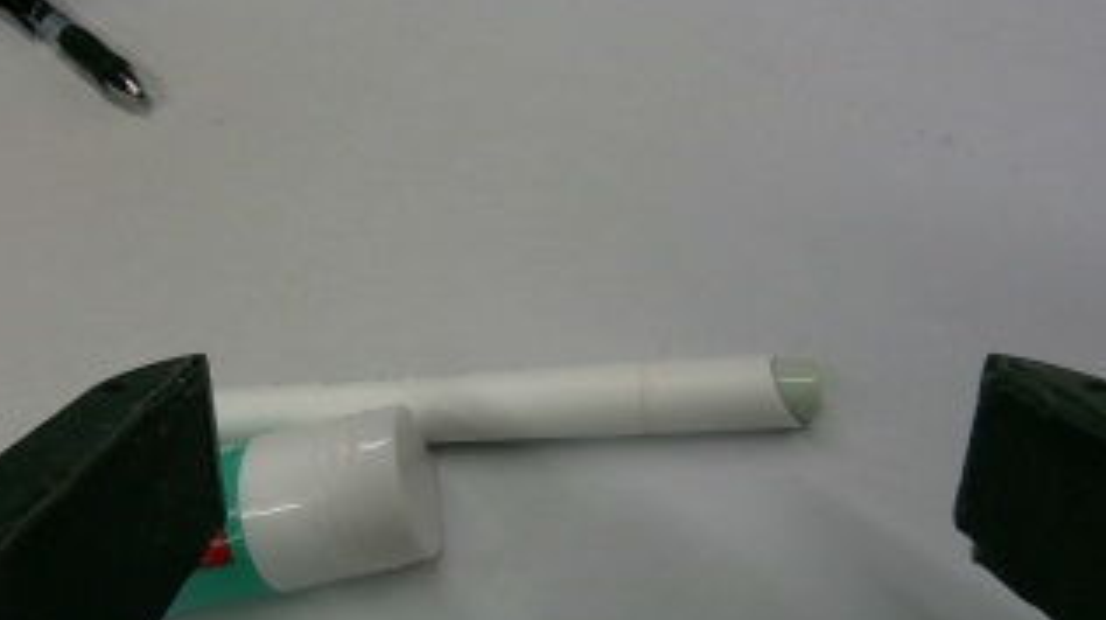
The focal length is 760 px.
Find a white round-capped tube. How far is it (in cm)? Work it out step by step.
Pixel: (341, 492)
Edge pixels: (321, 424), (355, 575)
Size in the image = √((355 − 321)² + (575 − 424)²) = 155 px
Physical size ≈ 2.4 cm
Distance from the camera = focal length × physical size ÷ size in the image = 760 × 2.4 ÷ 155 = 11.8 cm
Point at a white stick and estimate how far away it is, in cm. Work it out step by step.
Pixel: (722, 394)
Edge pixels: (517, 373), (520, 436)
Size in the image = √((520 − 517)² + (436 − 373)²) = 63 px
Physical size ≈ 1.2 cm
Distance from the camera = focal length × physical size ÷ size in the image = 760 × 1.2 ÷ 63 = 14.5 cm
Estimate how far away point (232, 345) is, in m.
0.17
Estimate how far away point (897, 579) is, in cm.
11.4
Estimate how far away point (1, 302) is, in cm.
19.5
